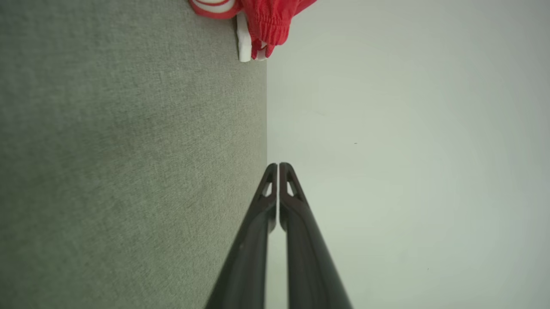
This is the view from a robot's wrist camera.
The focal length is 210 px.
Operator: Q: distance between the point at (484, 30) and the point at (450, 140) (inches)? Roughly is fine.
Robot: 8
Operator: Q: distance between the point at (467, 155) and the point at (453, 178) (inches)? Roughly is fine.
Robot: 2
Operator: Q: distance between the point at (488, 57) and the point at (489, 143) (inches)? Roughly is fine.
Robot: 7
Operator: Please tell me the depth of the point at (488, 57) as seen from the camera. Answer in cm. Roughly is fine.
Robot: 37
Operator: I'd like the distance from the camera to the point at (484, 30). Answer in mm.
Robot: 358
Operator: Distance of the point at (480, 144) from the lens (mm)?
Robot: 403
